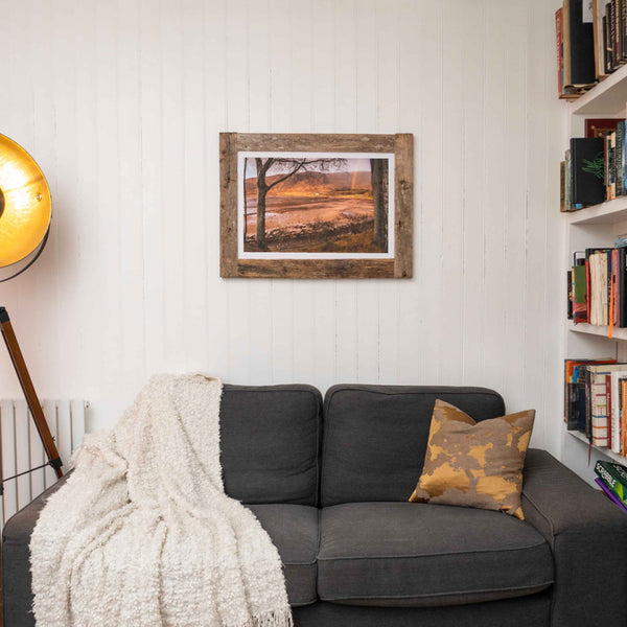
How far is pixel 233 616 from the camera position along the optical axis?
1.69 m

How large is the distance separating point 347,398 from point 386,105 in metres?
1.35

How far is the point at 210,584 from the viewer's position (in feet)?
5.54

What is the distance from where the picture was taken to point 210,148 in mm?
2594

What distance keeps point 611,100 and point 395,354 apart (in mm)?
1442

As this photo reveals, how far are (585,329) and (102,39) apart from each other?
8.27 ft

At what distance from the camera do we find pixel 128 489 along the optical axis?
2074 millimetres

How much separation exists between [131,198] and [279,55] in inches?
37.0

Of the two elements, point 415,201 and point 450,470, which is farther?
point 415,201

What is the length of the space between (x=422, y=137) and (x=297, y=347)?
3.72ft

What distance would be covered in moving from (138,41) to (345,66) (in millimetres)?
947

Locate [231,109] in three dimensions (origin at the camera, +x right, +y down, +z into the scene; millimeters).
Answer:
(-375, -934, 2580)

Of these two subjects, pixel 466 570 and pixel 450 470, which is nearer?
pixel 466 570

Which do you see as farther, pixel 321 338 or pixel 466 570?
pixel 321 338

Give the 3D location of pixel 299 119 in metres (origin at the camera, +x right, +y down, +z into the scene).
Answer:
(-0.06, -0.89, 2.58)

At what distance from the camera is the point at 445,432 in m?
2.20

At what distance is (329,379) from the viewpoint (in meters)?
2.65

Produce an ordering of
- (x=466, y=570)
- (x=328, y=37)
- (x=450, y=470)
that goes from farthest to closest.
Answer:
1. (x=328, y=37)
2. (x=450, y=470)
3. (x=466, y=570)

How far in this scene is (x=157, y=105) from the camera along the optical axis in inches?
102

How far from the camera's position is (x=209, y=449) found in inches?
89.3

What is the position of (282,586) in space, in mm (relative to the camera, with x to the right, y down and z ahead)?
(-94, 837, 1729)

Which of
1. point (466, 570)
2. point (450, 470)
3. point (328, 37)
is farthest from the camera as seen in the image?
point (328, 37)

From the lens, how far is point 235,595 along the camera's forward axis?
1693 millimetres
